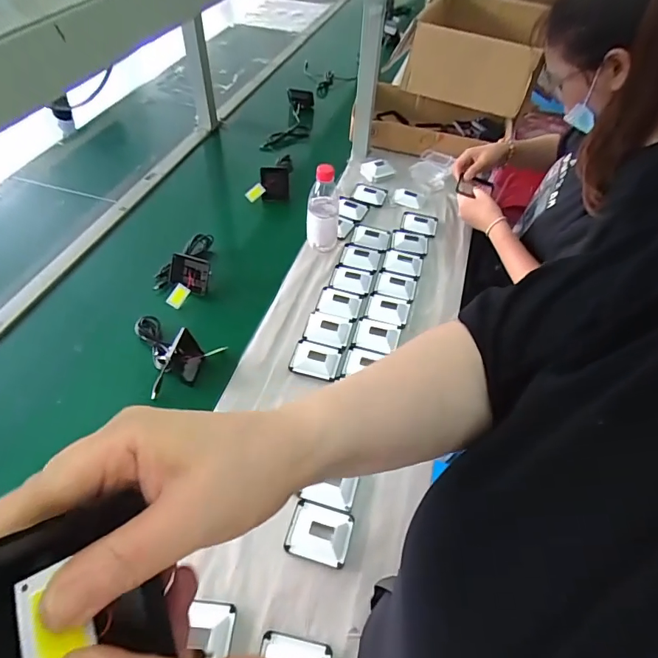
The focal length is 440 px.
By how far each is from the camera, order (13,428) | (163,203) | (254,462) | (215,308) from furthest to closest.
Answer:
(163,203)
(215,308)
(13,428)
(254,462)

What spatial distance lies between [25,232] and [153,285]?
37.0 centimetres

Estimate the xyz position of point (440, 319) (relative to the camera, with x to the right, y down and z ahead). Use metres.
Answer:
(0.223, -0.018, 0.882)

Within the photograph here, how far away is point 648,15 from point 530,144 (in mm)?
470

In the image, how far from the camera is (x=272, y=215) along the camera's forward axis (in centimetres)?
116.1

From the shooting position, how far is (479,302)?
338 mm

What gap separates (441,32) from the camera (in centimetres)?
137.0

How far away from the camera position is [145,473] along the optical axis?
6.82 inches

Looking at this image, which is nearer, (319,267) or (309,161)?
(319,267)

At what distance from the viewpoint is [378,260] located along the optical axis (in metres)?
0.93

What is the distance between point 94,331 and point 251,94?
104.3 cm

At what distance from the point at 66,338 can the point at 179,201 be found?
0.46 metres

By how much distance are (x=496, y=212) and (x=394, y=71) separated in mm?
821

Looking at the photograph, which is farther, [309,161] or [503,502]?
[309,161]

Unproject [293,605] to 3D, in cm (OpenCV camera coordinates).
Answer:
(-4.3, 33.0, 52.6)

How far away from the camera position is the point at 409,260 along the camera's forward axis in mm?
929

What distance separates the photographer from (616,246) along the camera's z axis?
0.23 m

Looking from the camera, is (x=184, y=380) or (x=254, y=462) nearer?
(x=254, y=462)

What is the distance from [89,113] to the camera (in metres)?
1.56

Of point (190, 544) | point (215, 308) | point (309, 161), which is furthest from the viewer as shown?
point (309, 161)

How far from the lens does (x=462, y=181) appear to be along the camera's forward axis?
40.41 inches

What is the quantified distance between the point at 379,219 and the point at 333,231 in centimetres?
16.2

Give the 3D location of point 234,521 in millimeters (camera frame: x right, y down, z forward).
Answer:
(-36, 75, 171)
